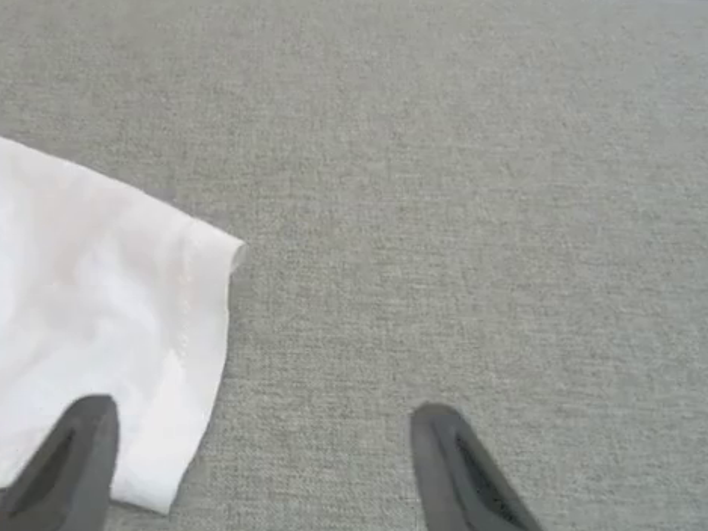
**Question:** What's farther from the viewpoint: the spot at (574, 0) or the spot at (675, 451)?
**Answer:** the spot at (574, 0)

**Question:** Less than 100 millimeters between the lens and the spot at (628, 267)?
**Answer:** no

**Question:** What's the camera depth reading for the spot at (67, 67)?
**Answer:** 301 millimeters

**Question:** Which is further off, the spot at (541, 186) or the spot at (280, 480)?
**Answer:** the spot at (541, 186)

**Question:** Tell me the distance from the camera to the spot at (263, 24).
**Answer:** 338 millimeters

**Question:** distance the spot at (574, 0) and the spot at (67, 67)
**Answer:** 240 millimeters

**Question:** Distance of the spot at (628, 267) relative to the spot at (541, 186)?
**Answer:** 42 millimeters

